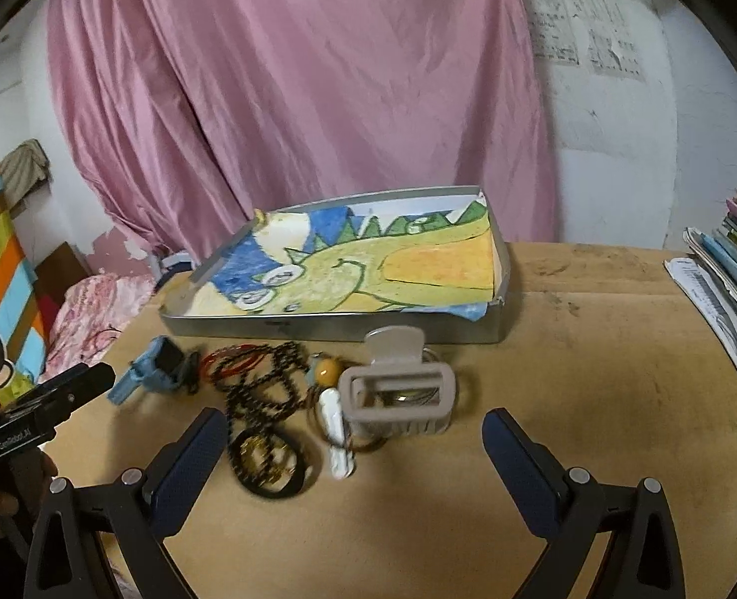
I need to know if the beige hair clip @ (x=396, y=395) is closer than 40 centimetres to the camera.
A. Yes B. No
A.
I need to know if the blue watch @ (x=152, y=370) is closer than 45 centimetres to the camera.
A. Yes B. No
A.
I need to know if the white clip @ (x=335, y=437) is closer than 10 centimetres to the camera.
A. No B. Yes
A.
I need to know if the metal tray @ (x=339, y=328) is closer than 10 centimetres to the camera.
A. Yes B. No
B.
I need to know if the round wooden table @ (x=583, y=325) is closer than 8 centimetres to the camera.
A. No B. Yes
A.
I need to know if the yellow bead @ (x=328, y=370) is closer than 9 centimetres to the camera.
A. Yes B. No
B.
